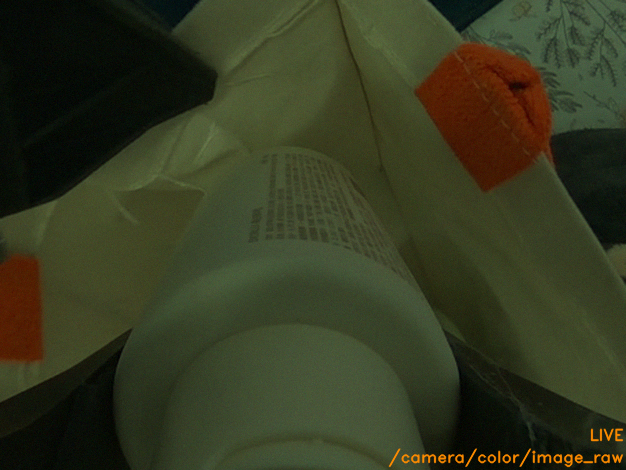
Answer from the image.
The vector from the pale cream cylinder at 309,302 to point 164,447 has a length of 0.033 m.
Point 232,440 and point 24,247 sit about 0.150 m from each other.
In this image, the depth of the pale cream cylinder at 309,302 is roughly 0.094 m.
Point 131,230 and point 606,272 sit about 0.178 m from each other.
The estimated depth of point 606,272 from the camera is 0.148 m.
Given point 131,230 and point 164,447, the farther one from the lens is point 131,230.
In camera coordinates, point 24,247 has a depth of 0.186 m.
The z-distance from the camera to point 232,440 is 0.070 m.
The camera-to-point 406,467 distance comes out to 0.073 m.
